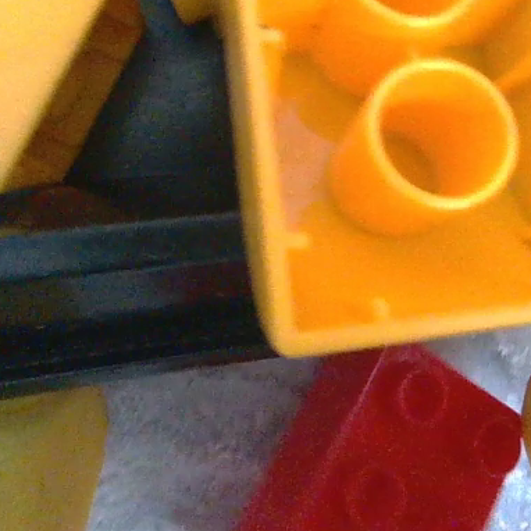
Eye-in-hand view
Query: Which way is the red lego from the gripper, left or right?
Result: Right.
